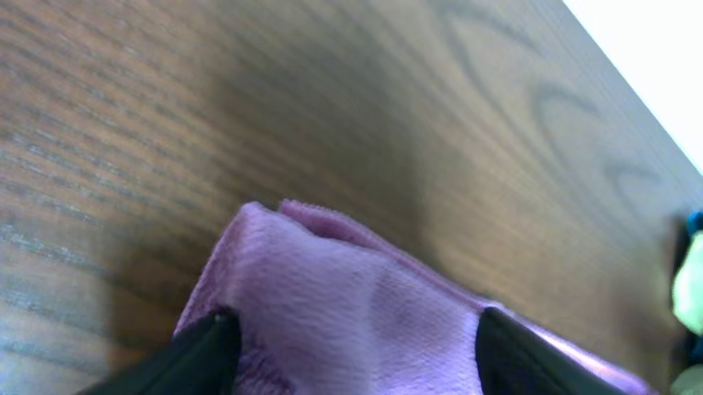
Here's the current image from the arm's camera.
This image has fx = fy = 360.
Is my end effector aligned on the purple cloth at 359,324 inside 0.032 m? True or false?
True.
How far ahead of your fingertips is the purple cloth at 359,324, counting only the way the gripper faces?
0.7 in.
